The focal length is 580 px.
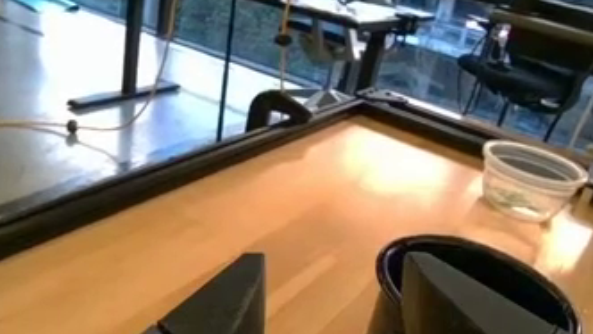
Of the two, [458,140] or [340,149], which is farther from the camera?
[458,140]

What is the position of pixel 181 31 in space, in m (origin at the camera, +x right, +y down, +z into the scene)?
(-0.764, -0.894, 3.788)

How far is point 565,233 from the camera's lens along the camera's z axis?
2.013ft

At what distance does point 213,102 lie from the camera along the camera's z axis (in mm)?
3266

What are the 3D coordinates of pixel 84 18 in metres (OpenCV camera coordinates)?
(-1.606, -1.123, 4.302)

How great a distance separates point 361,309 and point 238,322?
1.151 feet

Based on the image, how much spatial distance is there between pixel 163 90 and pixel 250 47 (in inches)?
25.18

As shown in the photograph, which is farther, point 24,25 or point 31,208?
point 24,25

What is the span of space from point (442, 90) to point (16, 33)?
269.9 cm

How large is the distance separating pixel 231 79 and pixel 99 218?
3.10 m

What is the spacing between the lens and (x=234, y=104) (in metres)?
3.22

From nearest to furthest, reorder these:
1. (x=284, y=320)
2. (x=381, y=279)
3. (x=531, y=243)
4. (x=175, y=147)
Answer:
(x=381, y=279) → (x=284, y=320) → (x=531, y=243) → (x=175, y=147)

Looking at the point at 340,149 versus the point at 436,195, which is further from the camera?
the point at 340,149

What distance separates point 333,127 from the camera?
30.12 inches

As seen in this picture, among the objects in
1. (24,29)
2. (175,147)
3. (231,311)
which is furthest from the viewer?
(24,29)

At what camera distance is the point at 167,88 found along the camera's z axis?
3.24 m

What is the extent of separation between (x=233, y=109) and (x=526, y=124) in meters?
1.50

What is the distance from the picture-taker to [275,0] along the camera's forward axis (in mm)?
2189

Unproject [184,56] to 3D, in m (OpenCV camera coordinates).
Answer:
(-0.720, -0.709, 3.683)

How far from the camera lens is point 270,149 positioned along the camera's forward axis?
648mm

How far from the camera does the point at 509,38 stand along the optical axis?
109.1cm

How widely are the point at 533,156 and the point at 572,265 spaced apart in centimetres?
16.0

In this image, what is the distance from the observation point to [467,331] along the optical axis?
77mm
